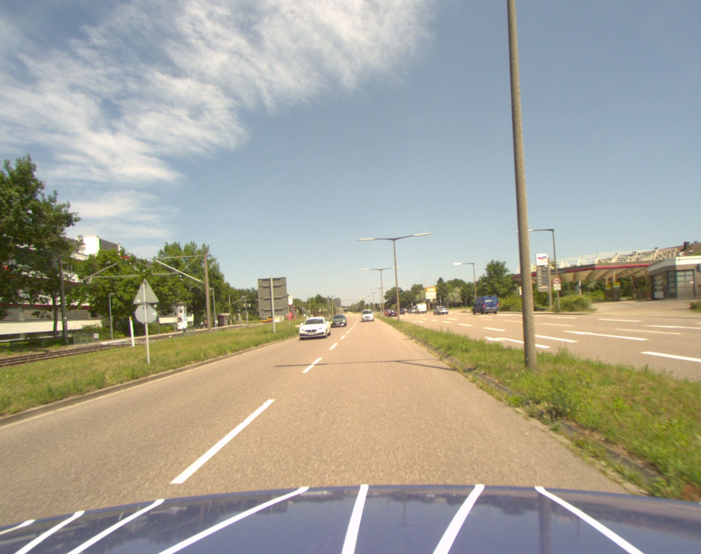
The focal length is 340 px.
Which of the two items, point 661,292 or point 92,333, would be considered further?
point 661,292

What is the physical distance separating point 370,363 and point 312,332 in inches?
456

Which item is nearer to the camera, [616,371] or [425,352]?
[616,371]

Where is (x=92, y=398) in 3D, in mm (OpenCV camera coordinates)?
(-5481, 2605, 7311)

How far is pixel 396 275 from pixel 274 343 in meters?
17.3

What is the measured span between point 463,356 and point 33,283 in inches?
1337

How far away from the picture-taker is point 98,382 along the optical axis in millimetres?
7828

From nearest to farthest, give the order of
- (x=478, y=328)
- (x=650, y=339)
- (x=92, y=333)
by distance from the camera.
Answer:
(x=650, y=339), (x=478, y=328), (x=92, y=333)

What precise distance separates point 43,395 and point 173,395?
2242 mm

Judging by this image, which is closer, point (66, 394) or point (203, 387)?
point (66, 394)

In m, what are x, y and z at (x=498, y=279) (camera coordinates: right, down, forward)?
(27.74, 0.61, 62.42)

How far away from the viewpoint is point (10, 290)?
78.6 feet

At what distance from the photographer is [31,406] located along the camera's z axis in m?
6.20

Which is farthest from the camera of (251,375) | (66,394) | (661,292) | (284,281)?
(661,292)

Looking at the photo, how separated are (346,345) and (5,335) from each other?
4099 centimetres

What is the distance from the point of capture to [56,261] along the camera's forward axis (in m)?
30.5

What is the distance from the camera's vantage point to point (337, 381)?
8206mm

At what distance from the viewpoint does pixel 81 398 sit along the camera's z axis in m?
7.05

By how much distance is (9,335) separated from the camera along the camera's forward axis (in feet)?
123

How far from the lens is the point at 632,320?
20.0 meters

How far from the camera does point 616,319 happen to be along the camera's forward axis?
21923 mm

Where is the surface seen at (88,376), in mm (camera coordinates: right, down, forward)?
(-7075, 2714, 9343)

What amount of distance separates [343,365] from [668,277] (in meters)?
42.3
